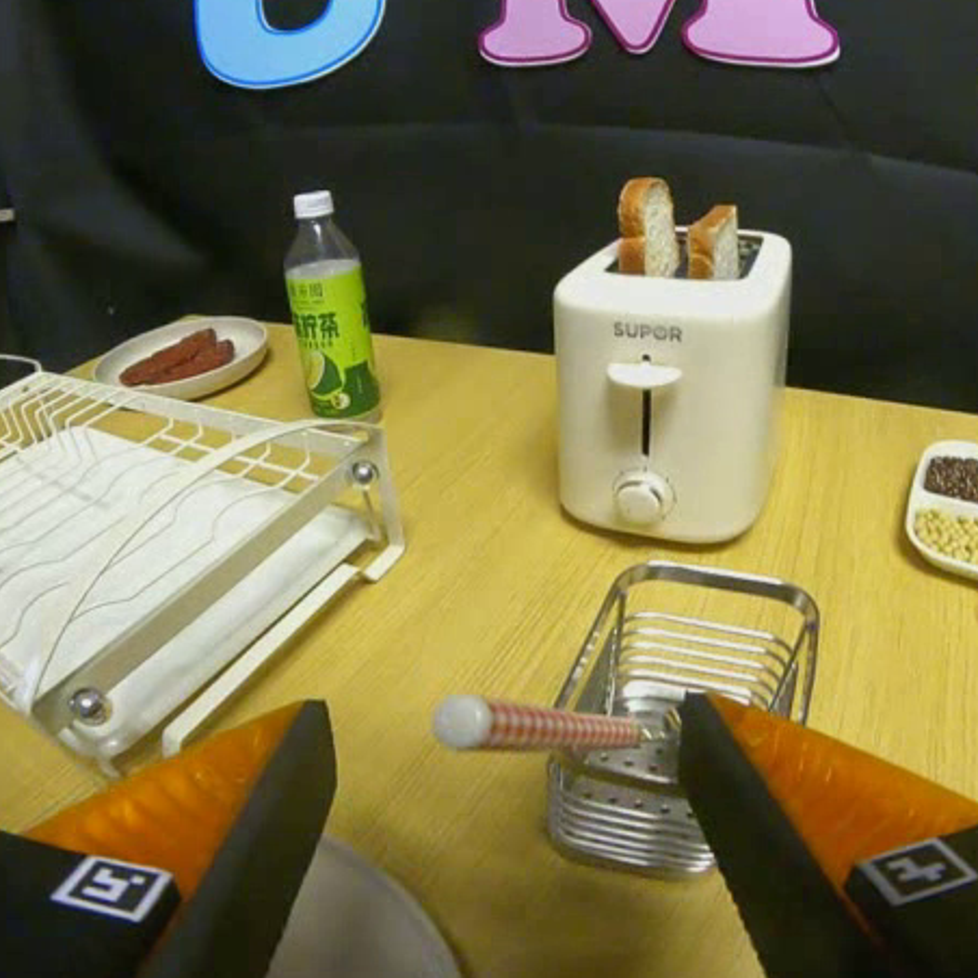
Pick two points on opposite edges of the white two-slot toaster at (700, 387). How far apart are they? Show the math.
True size ≈ 12.3 cm
Edges: (559, 387), (782, 387)
Size in pixels = 782 - 559 = 223 px
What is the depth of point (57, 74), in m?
0.75
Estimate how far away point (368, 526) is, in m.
0.41
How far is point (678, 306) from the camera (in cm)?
34.5
